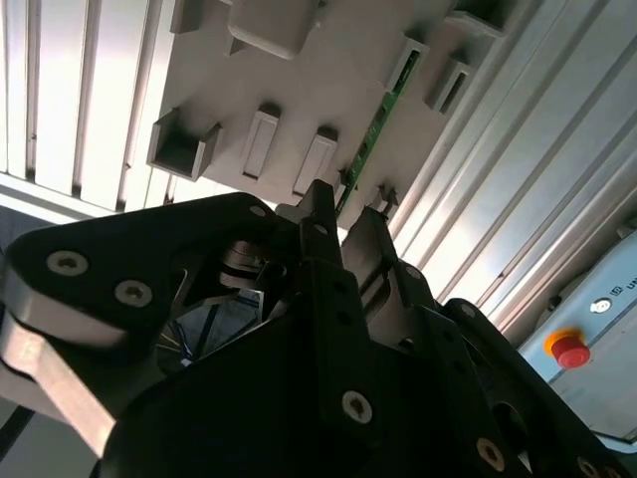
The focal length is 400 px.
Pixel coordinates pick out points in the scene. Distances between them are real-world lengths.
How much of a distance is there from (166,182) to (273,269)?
264 mm

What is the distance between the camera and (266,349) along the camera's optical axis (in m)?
0.078

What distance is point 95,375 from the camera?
66 millimetres

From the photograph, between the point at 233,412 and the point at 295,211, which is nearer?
the point at 233,412

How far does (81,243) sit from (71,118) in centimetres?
30.0

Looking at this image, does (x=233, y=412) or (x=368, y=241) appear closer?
(x=233, y=412)

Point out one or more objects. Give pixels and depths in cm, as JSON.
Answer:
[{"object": "pale box", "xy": [271, 20], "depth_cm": 14.6}, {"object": "red button", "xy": [569, 351], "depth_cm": 34.8}, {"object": "grey fixture plate", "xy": [328, 90], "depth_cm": 29.0}, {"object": "ribbed aluminium table", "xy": [60, 100], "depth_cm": 30.9}]

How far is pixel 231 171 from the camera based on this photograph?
1.074ft

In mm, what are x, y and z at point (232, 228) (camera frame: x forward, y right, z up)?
(103, -22, 2)

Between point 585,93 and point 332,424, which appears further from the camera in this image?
point 585,93

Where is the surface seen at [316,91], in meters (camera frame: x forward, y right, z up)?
(0.291, -0.001, 0.107)

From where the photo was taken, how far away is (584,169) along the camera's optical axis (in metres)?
0.321

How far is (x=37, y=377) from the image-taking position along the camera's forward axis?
7.3 centimetres

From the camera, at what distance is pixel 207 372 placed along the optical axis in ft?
0.222

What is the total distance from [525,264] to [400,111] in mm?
196

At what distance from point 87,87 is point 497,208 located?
35.1 centimetres

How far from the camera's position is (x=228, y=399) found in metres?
0.065

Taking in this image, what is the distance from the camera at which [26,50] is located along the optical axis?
290mm
